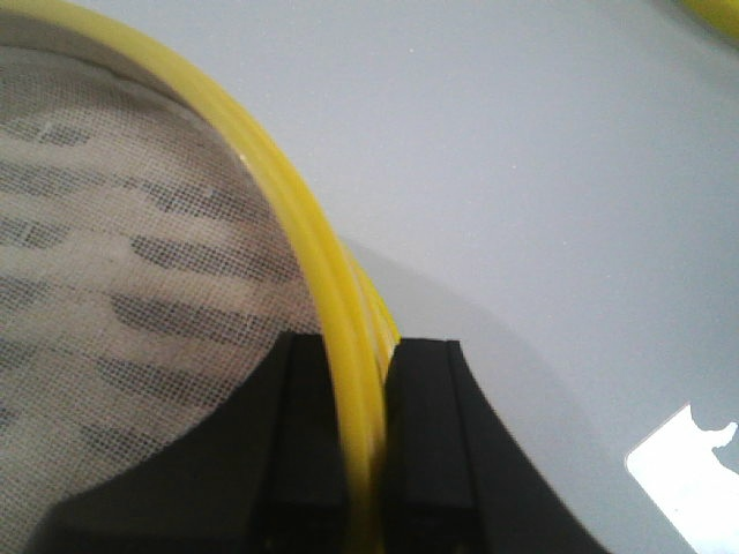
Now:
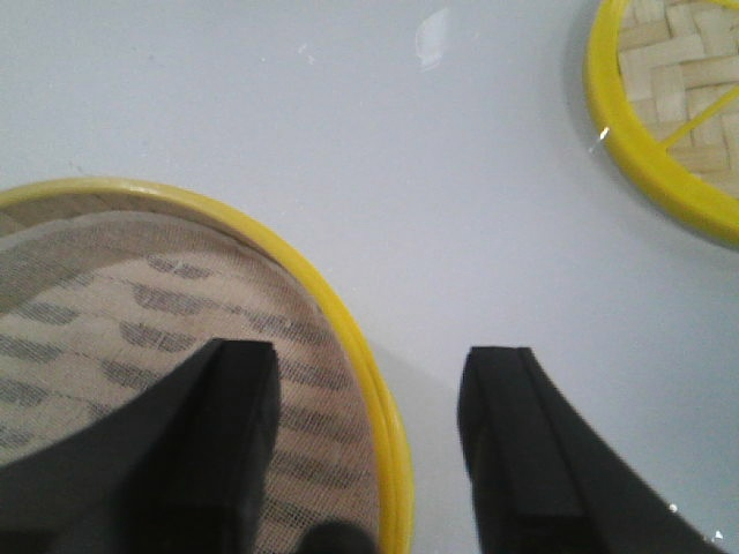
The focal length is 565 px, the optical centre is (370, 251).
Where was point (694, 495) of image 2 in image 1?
out of view
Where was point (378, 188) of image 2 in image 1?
[361, 38]
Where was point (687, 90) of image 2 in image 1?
out of view
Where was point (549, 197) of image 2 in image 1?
[591, 25]
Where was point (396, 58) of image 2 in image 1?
out of view
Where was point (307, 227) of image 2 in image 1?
[273, 97]
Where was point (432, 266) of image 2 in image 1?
[439, 130]
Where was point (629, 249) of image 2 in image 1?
[706, 82]
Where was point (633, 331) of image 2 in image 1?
[718, 188]
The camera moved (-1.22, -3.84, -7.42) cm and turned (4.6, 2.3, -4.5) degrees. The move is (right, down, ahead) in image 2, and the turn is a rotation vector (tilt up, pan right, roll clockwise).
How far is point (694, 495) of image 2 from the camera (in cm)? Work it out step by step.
In image 1: out of view, so can't triangulate
Depth by eye ≈ 27.3 cm
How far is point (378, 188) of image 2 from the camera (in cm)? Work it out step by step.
In image 1: (361, 38)
Lens distortion: small
Corrected for the turn = (361, 38) rotated by (-4.6, -2.3, 4.5) degrees = (353, 87)
Disparity in y = 87 - 188 = -101 px
Pixels from centre = 87 - 251 = -164 px
Depth = (focal length · move down - pixels from centre · move ahead) / disparity = (565 · (-3.84) - (-164) · (-7.42)) / (-101) = (-2169.6 - 1216.88) / (-101) = -3386.48 / (-101) = 33.5 cm
